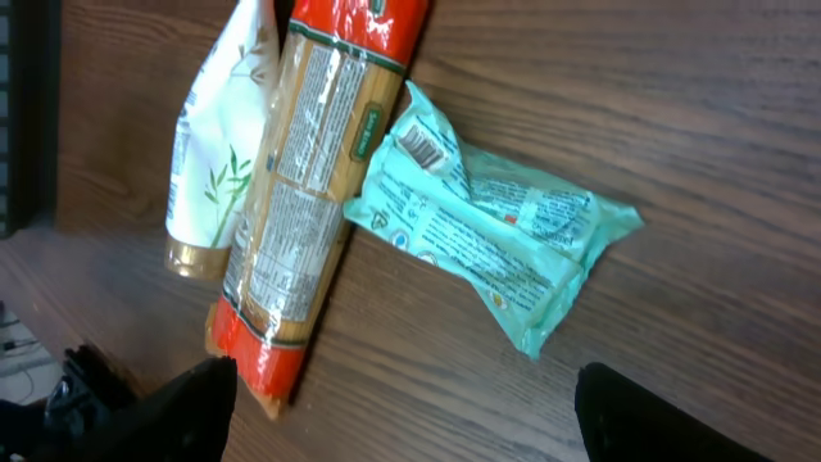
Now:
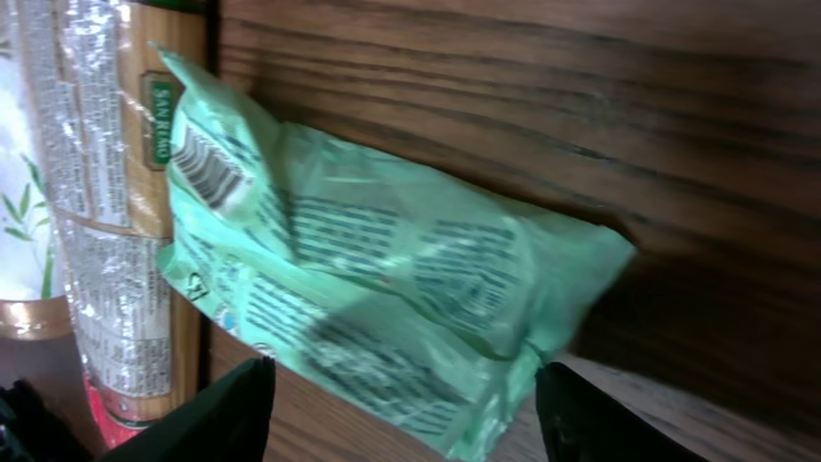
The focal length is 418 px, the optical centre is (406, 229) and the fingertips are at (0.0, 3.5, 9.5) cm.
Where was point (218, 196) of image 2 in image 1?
[426, 163]
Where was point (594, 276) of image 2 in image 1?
[626, 225]
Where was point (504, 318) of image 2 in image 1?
[580, 240]
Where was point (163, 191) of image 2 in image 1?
[354, 173]
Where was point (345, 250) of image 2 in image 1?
[500, 197]
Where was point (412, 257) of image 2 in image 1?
[537, 204]
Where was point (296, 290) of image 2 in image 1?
[460, 219]
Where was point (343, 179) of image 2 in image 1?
[495, 168]
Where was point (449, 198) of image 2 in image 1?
[556, 181]
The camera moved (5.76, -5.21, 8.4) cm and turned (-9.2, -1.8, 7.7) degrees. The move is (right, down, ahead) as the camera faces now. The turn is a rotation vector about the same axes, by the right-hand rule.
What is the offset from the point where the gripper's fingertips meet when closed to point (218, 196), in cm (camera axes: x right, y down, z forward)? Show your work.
Match in image 1: (426, 163)
Lens distortion: small
With the camera's turn undone = (426, 163) rotated by (9.2, 1.8, -7.7) degrees = (426, 89)
Shift in x = 426 - 218 = 208 px
Pixels from centre = 426 - 406 = 20 px
Depth = (focal length × move right - pixels from centre × move ahead) / shift = (418 × 5.76 - 20 × 8.4) / 208 = (2407.68 - 168) / 208 = 2239.68 / 208 = 10.8 cm
Right of the camera = (x - centre x) × depth / focal length = (218 - 406) × 10.8 / 418 = -4.9 cm
Down from the camera = (y - centre y) × depth / focal length = (196 - 229) × 10.8 / 418 = -0.9 cm
Offset = (right, down, depth) - fingertips = (-4.9, -0.9, 10.8) - (0.0, 3.5, 9.5) = (-4.9, -4.4, 1.3) cm
Is that point where the fingertips would close? no
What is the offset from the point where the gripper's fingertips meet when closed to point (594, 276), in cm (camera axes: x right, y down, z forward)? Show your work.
Match in image 1: (626, 225)
Lens distortion: small
With the camera's turn undone = (626, 225) rotated by (9.2, 1.8, -7.7) degrees = (641, 125)
Shift in y = 125 - 276 = -151 px
Pixels from centre = 125 - 229 = -104 px
Depth = (focal length × move down - pixels from centre × move ahead) / shift = (418 × (-5.21) - (-104) × 8.4) / (-151) = (-2177.78 - (-873.6)) / (-151) = -1304.18 / (-151) = 8.6 cm
Right of the camera = (x - centre x) × depth / focal length = (594 - 406) × 8.6 / 418 = 3.9 cm
Down from the camera = (y - centre y) × depth / focal length = (276 - 229) × 8.6 / 418 = 1.0 cm
Offset = (right, down, depth) - fingertips = (3.9, 1.0, 8.6) - (0.0, 3.5, 9.5) = (3.9, -2.5, -0.9) cm
Is that point where the fingertips would close? no
